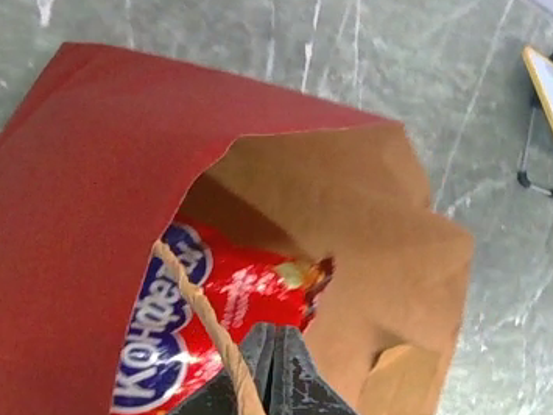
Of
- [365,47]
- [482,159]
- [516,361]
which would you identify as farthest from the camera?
[516,361]

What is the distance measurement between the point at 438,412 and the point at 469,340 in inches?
3.76

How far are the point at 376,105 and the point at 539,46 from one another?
0.957 ft

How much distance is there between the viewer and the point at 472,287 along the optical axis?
0.721 metres

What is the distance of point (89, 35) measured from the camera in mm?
459

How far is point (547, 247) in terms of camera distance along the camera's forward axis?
80.7cm

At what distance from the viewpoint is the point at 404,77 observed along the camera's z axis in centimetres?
63.8

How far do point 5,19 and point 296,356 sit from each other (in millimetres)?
396

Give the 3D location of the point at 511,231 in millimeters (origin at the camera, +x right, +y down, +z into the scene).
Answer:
(298, 31, 759)

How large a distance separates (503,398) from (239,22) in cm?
57.9

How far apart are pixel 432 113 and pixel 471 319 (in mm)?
253

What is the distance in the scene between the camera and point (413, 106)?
2.132 feet

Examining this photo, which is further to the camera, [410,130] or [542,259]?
[542,259]

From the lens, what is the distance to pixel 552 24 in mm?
780

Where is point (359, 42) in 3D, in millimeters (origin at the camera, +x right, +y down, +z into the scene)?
(81, -158, 602)

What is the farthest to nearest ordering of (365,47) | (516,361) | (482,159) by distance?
(516,361) > (482,159) > (365,47)

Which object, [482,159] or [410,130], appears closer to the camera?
[410,130]

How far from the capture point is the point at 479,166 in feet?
2.348

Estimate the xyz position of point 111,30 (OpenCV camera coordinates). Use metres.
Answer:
(-0.122, -0.130, 0.469)

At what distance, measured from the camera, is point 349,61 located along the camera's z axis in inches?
23.52

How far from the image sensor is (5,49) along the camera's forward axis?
42.9 cm
